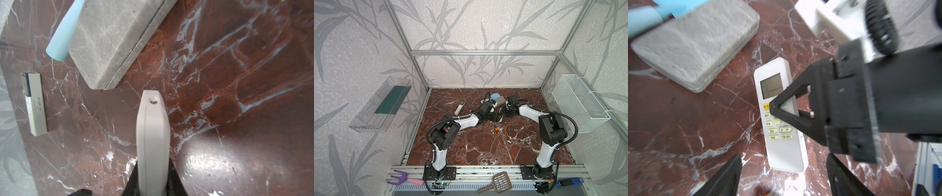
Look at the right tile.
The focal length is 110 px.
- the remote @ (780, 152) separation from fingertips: 5.1cm
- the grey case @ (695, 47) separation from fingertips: 15.9cm
